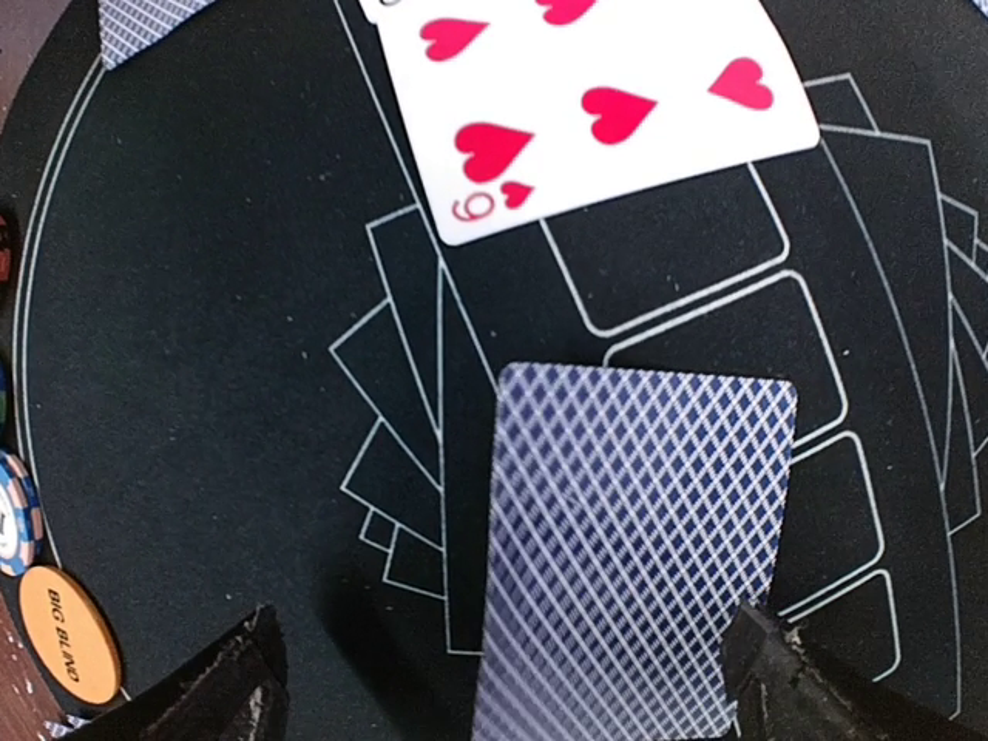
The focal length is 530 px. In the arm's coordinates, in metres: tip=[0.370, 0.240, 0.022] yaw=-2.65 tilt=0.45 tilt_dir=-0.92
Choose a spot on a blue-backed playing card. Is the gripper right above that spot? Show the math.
Blue-backed playing card: at (639, 485)
Going straight down, the gripper lands at: (511, 639)
Error right in the picture ≈ 0.025 m
Error up in the picture ≈ 0.032 m
Picture right, in the arm's axes = (cos(yaw), sin(yaw)) = (cos(-2.65), sin(-2.65)) = (-0.882, -0.472)
Picture up, in the arm's axes = (-sin(yaw), cos(yaw)) = (0.472, -0.882)
Move = error right * picture right + error up * picture up = 0.025 * (-0.882, -0.472) + 0.032 * (0.472, -0.882) = (-0.007, -0.040) m
Target = tip + move = (0.370, 0.240) + (-0.007, -0.040) = (0.363, 0.200) m
Length of the move = sqrt((-0.007)^2 + (-0.040)^2) = 0.041 m
Lined up (within 0.02 m)? 0.041 >= 0.02, so no
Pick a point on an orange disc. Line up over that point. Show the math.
Orange disc: at (90, 656)
Going straight down, the gripper lands at: (511, 639)
Error right in the picture ≈ -0.129 m
Error up in the picture ≈ -0.032 m
Picture right, in the arm's axes = (cos(yaw), sin(yaw)) = (cos(-2.65), sin(-2.65)) = (-0.882, -0.472)
Picture up, in the arm's axes = (-sin(yaw), cos(yaw)) = (0.472, -0.882)
Move = error right * picture right + error up * picture up = -0.129 * (-0.882, -0.472) + (-0.032) * (0.472, -0.882) = (0.099, 0.089) m
Target = tip + move = (0.370, 0.240) + (0.099, 0.089) = (0.469, 0.329) m
Length of the move = sqrt(0.099^2 + 0.089^2) = 0.133 m
Already lined up (within 0.02 m)? 0.133 >= 0.02, so no
